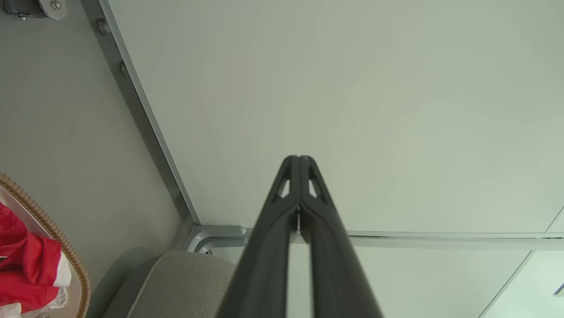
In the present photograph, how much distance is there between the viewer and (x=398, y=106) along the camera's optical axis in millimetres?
576

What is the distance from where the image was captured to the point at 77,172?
21.68 inches

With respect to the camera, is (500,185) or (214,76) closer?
(214,76)

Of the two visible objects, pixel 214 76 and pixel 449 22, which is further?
pixel 214 76

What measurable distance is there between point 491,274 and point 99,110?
1.341m

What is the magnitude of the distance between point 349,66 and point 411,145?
260mm

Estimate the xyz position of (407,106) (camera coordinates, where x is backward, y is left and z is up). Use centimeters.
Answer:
(-57.3, -28.3, 11.8)

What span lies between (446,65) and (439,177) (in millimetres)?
308

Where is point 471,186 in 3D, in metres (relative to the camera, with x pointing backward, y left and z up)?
(-0.682, -0.515, -0.075)

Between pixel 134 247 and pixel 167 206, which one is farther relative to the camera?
pixel 167 206

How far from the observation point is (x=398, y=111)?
1.912ft

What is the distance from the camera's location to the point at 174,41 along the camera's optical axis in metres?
0.552

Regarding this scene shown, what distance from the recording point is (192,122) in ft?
2.210

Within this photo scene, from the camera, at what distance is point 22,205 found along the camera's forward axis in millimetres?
319

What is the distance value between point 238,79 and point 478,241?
2.923ft

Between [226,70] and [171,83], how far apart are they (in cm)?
14.0

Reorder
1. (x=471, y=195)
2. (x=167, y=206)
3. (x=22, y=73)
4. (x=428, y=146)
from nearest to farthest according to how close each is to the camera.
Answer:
1. (x=22, y=73)
2. (x=428, y=146)
3. (x=471, y=195)
4. (x=167, y=206)

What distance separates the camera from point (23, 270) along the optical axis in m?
0.325

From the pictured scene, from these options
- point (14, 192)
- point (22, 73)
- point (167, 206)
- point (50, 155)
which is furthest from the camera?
point (167, 206)

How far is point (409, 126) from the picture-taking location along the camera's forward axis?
602 mm

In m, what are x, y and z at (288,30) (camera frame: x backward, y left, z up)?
(-0.512, -0.013, 0.257)

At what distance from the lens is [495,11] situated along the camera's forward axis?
0.431 meters

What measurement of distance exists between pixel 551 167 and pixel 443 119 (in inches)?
12.92
